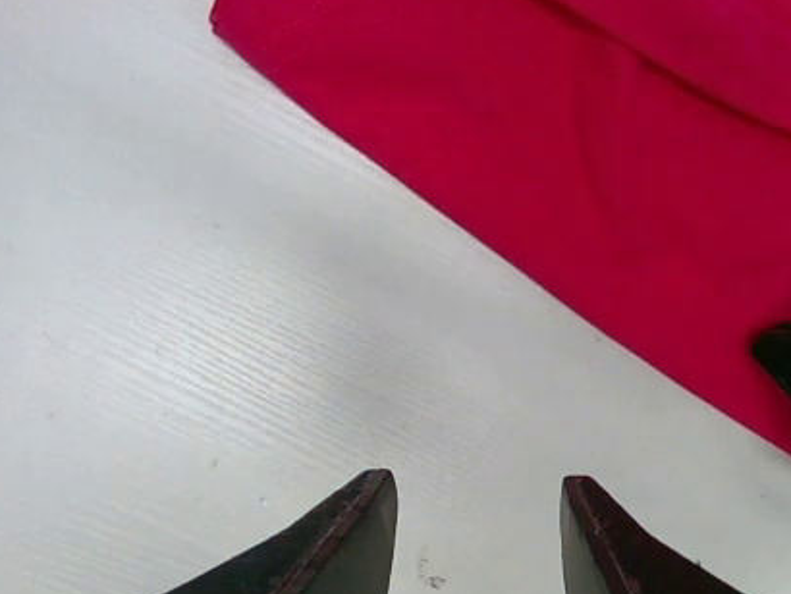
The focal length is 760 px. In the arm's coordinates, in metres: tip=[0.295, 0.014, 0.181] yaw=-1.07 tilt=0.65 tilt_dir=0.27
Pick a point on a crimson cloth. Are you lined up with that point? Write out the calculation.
Crimson cloth: pixel (720, 134)
Going straight down, the gripper lands at: (421, 341)
Error right in the picture: about 0.119 m
Error up in the picture: about 0.083 m
Picture right, in the arm's axes = (cos(yaw), sin(yaw)) = (cos(-1.07), sin(-1.07)) = (0.480, -0.877)
Picture up, in the arm's axes = (-sin(yaw), cos(yaw)) = (0.877, 0.480)
Move = error right * picture right + error up * picture up = 0.119 * (0.480, -0.877) + 0.083 * (0.877, 0.480) = (0.130, -0.065) m
Target = tip + move = (0.295, 0.014) + (0.130, -0.065) = (0.425, -0.051) m
Length of the move = sqrt(0.130^2 + (-0.065)^2) = 0.145 m
Lined up (within 0.02 m)? 0.145 >= 0.02, so no
